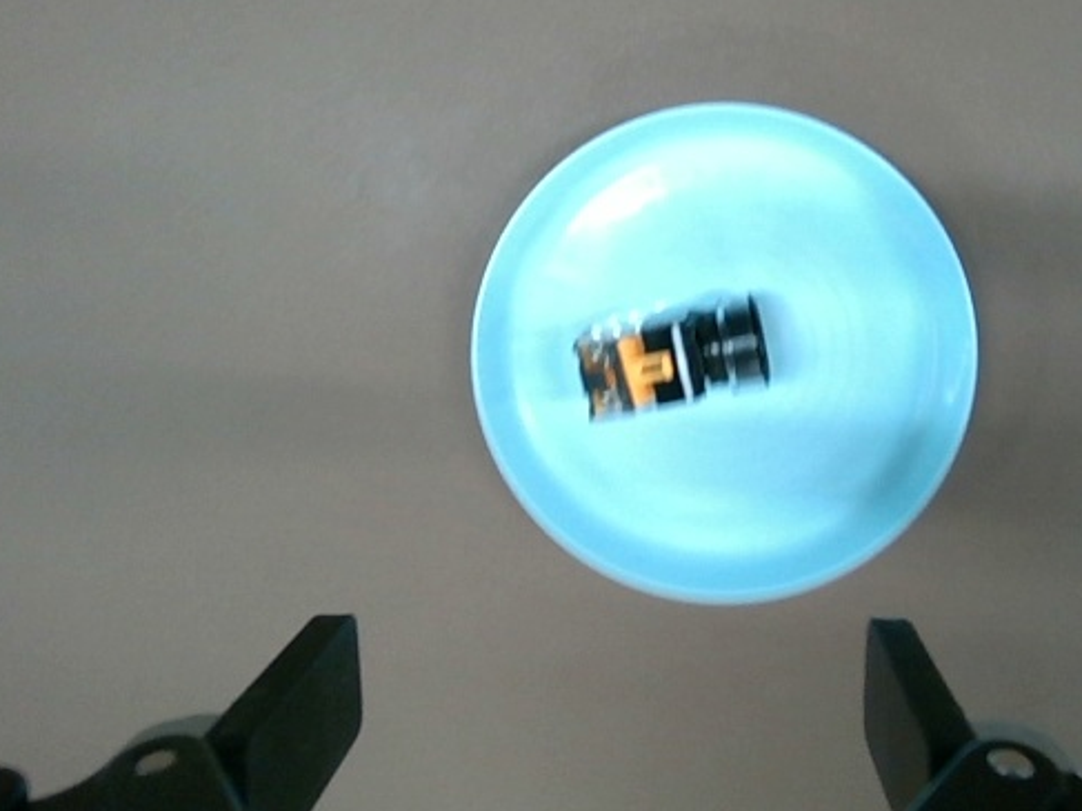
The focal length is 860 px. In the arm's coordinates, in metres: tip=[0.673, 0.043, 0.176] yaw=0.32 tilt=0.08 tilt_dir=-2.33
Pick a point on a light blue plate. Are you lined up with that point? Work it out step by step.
Light blue plate: pixel (752, 496)
Spot straight below the gripper: (670, 445)
Offset right in the picture ≈ 0.031 m
Offset up in the picture ≈ -0.021 m
Picture right, in the arm's axes = (cos(yaw), sin(yaw)) = (cos(0.32), sin(0.32)) = (0.949, 0.315)
Picture up, in the arm's axes = (-sin(yaw), cos(yaw)) = (-0.315, 0.949)
Move = offset right · picture right + offset up · picture up = 0.031 · (0.949, 0.315) + (-0.021) · (-0.315, 0.949) = (0.036, -0.010) m
Goal = tip + move = (0.673, 0.043) + (0.036, -0.010) = (0.709, 0.033) m
Distance to move = √(0.036² + (-0.010)²) = 0.037 m
Lined up (within 0.02 m)? 0.037 ≥ 0.02, so no
